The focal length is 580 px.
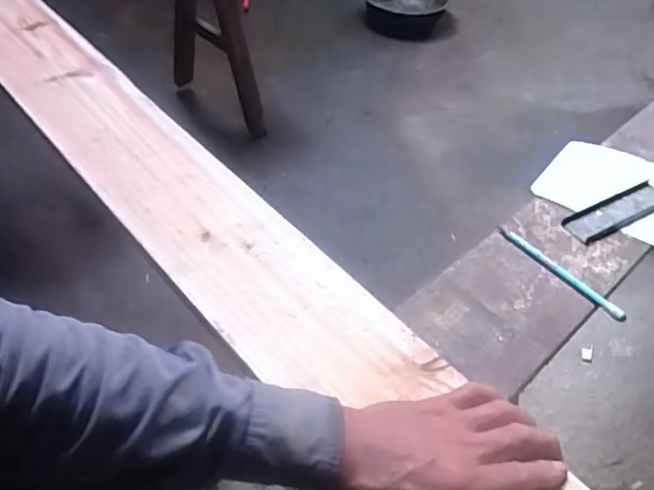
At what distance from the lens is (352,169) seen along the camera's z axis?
146.2cm

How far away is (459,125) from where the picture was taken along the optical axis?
1.819 meters

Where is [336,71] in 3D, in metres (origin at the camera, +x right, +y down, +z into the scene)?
(0.029, -0.532, 1.792)

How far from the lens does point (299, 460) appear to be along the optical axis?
1.224ft

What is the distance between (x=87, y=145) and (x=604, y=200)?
0.591 meters

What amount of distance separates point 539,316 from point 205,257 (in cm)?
32.1

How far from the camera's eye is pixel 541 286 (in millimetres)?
572

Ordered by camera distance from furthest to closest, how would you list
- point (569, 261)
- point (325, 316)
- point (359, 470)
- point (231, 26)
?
point (231, 26) > point (569, 261) > point (325, 316) > point (359, 470)

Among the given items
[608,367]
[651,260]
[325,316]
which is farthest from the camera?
[651,260]

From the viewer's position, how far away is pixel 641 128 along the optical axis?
2.544 ft

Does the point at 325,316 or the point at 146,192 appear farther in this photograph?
the point at 146,192

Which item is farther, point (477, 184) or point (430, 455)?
point (477, 184)

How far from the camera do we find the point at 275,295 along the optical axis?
523 mm

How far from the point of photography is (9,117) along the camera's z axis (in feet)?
4.669

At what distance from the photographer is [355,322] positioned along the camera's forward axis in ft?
1.677

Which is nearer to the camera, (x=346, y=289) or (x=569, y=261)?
(x=346, y=289)

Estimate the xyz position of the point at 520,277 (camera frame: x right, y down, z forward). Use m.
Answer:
(0.196, 0.033, 0.582)

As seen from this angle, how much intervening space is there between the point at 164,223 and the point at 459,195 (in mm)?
968

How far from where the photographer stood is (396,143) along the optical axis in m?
1.491

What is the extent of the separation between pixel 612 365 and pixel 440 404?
2.555 ft

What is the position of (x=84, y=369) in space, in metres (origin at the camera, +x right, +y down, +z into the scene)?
(-0.139, 0.071, 0.344)

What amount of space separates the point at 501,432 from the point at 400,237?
2.991ft

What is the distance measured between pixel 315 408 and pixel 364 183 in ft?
3.514
